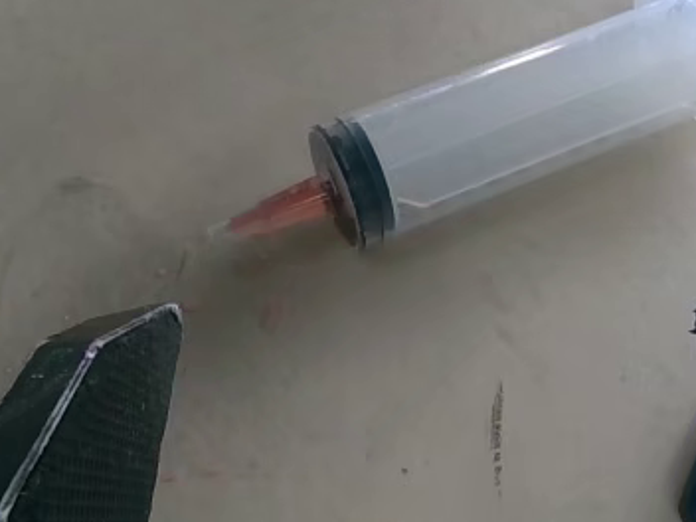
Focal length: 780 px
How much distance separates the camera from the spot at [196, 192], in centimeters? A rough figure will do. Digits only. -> 23
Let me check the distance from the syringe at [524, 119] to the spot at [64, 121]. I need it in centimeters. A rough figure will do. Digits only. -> 14
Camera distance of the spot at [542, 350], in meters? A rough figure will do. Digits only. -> 0.20
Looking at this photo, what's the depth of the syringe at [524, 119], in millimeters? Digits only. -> 209
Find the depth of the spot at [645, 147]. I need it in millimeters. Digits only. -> 227
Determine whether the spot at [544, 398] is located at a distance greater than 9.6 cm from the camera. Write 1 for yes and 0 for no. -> 1
